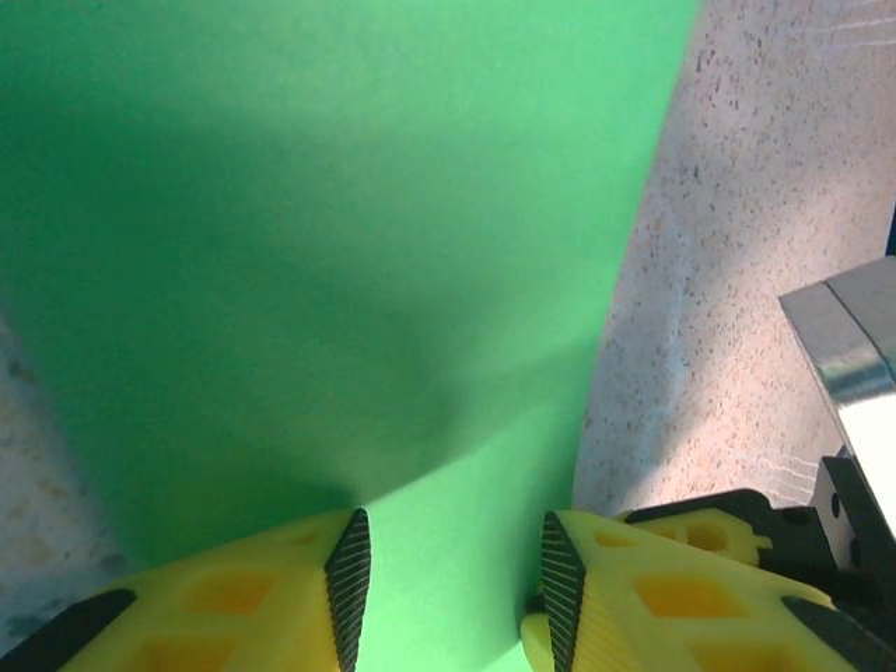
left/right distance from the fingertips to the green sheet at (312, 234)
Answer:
Left: 2.1 centimeters
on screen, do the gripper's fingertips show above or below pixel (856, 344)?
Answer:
Below
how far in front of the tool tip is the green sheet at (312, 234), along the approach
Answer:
1.1 centimeters
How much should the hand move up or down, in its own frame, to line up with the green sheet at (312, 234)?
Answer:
Up: 4.9 centimeters
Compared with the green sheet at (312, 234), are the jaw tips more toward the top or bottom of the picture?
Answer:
Bottom
